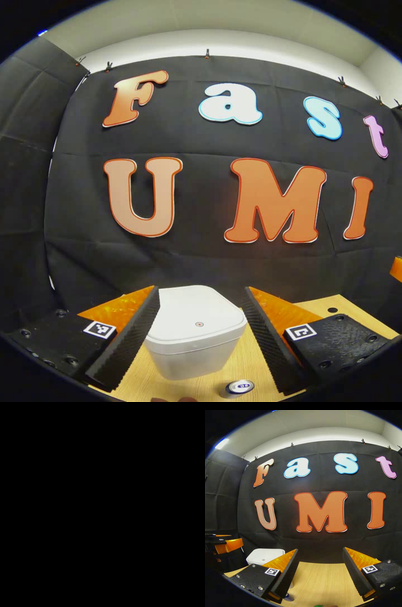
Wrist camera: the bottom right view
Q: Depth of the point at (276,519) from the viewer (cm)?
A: 72.4 cm
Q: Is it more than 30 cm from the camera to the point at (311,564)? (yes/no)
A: yes
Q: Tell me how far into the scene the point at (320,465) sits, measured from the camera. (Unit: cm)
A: 64.3 cm
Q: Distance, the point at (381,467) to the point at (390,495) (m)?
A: 0.308 m
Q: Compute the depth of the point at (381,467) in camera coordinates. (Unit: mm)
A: 482 mm
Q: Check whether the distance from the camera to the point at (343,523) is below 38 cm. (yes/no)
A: no
